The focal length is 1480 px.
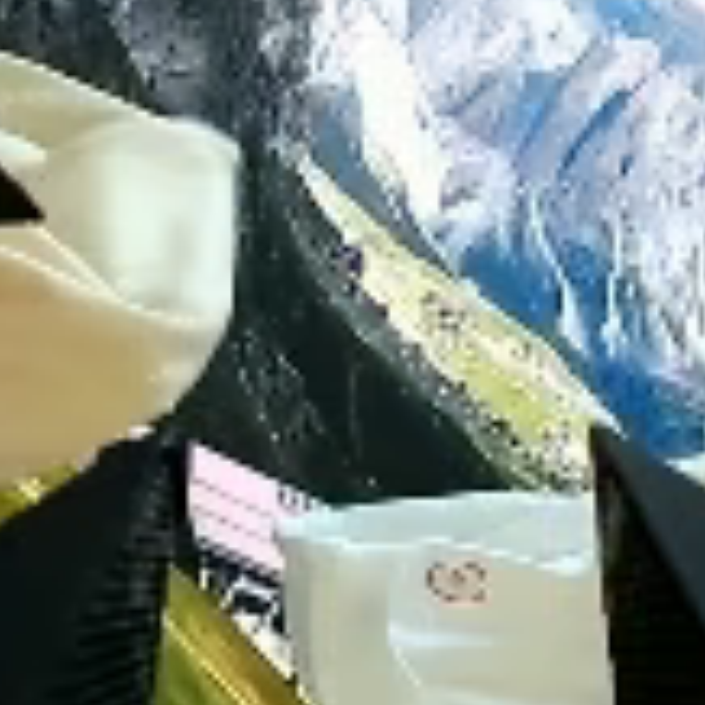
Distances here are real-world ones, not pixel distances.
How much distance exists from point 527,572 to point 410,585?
0.147 feet

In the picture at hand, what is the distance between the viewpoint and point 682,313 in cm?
63.1

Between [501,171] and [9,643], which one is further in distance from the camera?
[501,171]

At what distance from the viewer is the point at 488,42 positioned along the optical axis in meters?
0.638

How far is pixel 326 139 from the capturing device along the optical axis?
607mm

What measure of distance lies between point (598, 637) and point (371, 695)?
9.0 centimetres

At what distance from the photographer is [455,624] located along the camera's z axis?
1.691ft

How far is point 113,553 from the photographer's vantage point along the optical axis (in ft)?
0.448

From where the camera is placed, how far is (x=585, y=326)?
0.618m

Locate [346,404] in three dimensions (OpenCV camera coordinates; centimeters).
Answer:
(-0.3, 2.0, 58.0)

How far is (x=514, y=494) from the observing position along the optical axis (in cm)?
58.1

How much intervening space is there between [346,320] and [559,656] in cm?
15.4

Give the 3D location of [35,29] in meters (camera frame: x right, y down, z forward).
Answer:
(-0.125, -0.128, 0.580)

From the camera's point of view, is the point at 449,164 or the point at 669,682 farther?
the point at 449,164

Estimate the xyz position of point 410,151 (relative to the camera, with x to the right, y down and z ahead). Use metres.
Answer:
(0.024, -0.084, 0.616)

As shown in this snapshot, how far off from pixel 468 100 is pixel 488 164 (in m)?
0.030

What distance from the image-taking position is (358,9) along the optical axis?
0.624 metres

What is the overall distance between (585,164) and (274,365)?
0.167 metres

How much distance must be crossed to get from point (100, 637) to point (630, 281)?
1.693 feet

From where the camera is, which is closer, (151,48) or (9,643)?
(9,643)

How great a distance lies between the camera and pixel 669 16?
2.180ft
